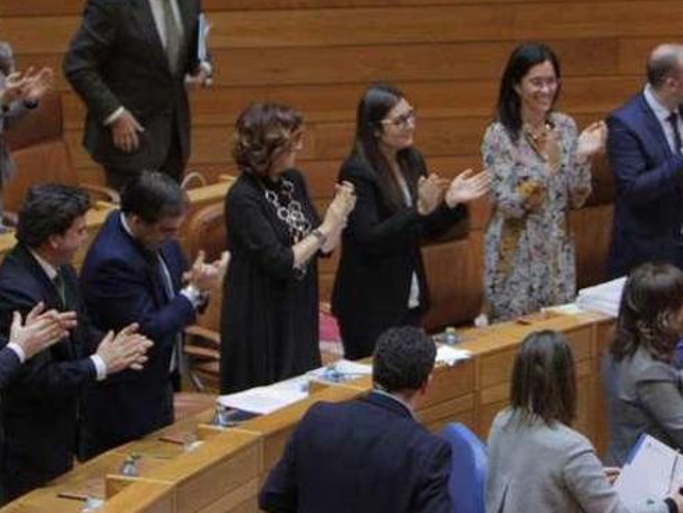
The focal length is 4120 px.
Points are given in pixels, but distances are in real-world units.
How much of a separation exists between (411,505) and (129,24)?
17.7 ft

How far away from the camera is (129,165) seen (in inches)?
568

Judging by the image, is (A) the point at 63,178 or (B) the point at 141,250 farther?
(A) the point at 63,178

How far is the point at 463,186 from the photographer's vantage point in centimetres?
1230

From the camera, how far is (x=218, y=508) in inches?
403

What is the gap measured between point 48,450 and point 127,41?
3.91m

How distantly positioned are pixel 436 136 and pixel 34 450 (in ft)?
22.9

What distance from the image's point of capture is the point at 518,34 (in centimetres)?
1729

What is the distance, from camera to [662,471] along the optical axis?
32.4 feet

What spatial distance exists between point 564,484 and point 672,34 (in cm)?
840

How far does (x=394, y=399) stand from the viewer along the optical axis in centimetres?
917

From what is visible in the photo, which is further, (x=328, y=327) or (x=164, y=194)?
(x=328, y=327)

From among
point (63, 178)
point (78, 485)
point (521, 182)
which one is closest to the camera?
point (78, 485)

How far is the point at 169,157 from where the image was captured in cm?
1464

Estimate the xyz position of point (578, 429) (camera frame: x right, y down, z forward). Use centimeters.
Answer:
(73, 53, 1271)

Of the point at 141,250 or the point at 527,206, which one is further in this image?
the point at 527,206

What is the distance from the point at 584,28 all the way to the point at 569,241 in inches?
166

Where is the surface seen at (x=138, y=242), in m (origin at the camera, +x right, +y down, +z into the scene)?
(-0.54, -0.04, 10.98)

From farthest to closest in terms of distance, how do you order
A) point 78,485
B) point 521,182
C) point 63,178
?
point 63,178
point 521,182
point 78,485

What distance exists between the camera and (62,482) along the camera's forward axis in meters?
10.3

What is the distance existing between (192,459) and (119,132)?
13.5 ft

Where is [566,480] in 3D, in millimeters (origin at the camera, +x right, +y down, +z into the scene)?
(506, 503, 9277)

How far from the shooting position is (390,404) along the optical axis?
361 inches
